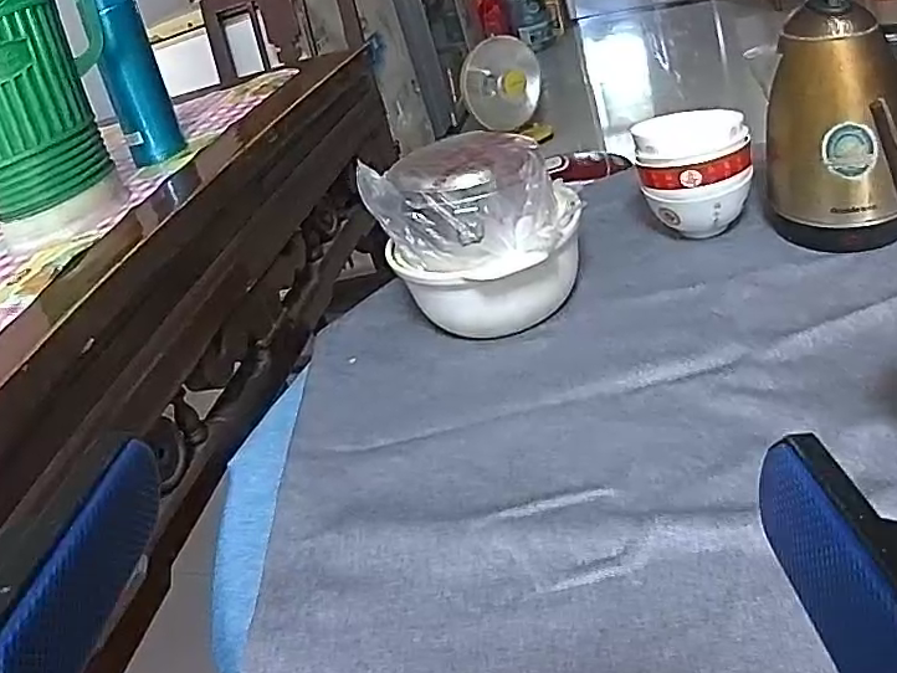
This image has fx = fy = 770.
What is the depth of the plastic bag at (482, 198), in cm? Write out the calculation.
Actual size ~ 15.3 cm
Opposite edges: (379, 222), (551, 183)
Size in pixels = sqrt((551 - 379)**2 + (222 - 183)**2) = 176 px
Distance = focal length * actual size / size in pixels = 770 * 15.3 / 176 = 66.9 cm
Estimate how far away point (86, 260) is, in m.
0.552
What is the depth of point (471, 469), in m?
0.538
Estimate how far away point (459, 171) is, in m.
0.645
